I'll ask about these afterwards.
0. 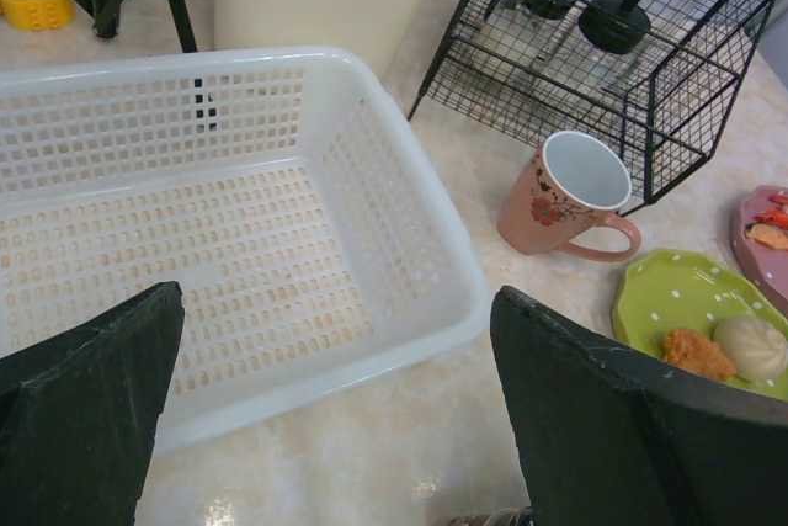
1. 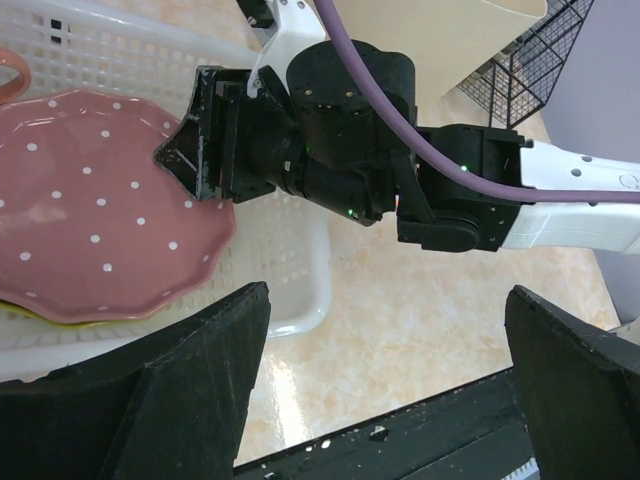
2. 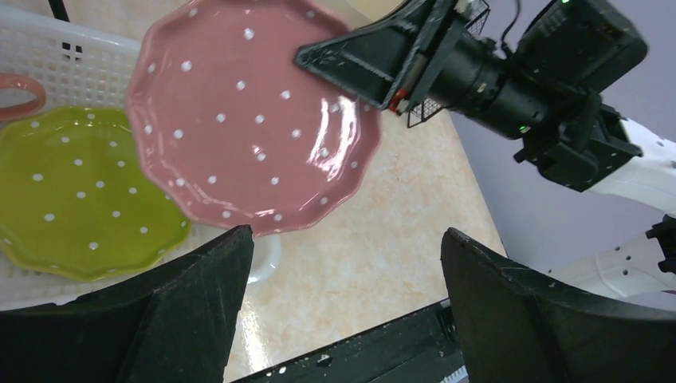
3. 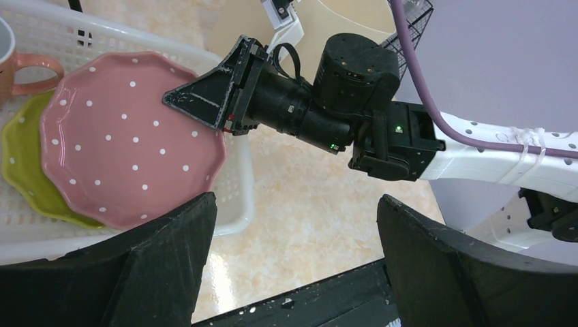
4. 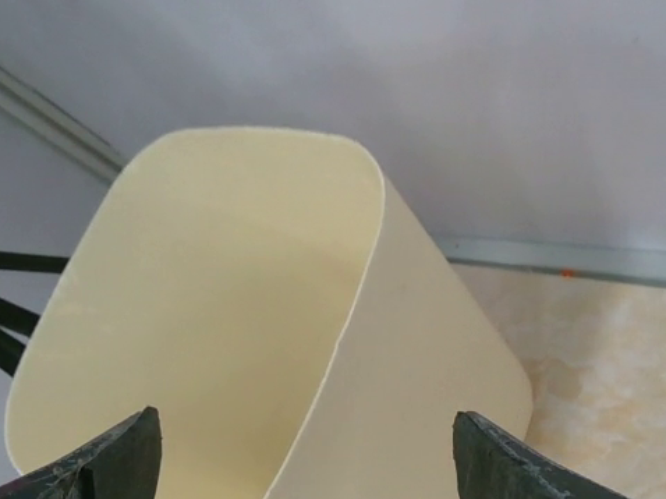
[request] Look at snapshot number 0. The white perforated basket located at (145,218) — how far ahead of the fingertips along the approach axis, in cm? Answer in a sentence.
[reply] Moving straight along its axis, the tool tip reaches the level of the white perforated basket located at (145,218) after 20.5 centimetres.
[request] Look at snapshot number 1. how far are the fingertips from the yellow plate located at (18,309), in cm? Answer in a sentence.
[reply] Measured from the fingertips, the yellow plate located at (18,309) is 30.5 centimetres away.
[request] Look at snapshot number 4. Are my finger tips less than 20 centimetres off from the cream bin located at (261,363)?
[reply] No.
